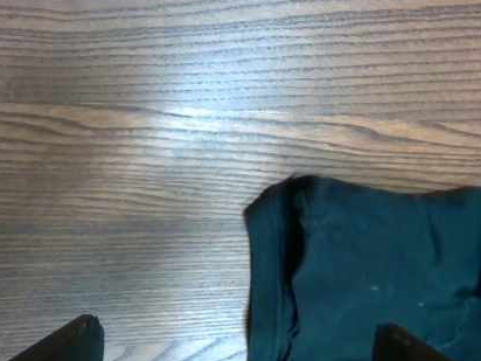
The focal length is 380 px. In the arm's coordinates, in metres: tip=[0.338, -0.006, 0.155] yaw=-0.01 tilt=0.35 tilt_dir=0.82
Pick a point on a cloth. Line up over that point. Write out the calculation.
Cloth: at (455, 264)
Where the gripper would land: (179, 204)
Error right in the picture ~ 0.217 m
Error up in the picture ~ -0.056 m
Picture right, in the arm's axes = (cos(yaw), sin(yaw)) = (cos(-0.01), sin(-0.01)) = (1.000, -0.010)
Picture up, in the arm's axes = (-sin(yaw), cos(yaw)) = (0.010, 1.000)
Move = error right * picture right + error up * picture up = 0.217 * (1.000, -0.010) + (-0.056) * (0.010, 1.000) = (0.216, -0.058) m
New position = tip + move = (0.338, -0.006) + (0.216, -0.058) = (0.554, -0.064) m
Distance to move = sqrt(0.216**2 + (-0.058)**2) = 0.224 m
Lined up to begin with (within 0.02 m)? 0.224 >= 0.02, so no
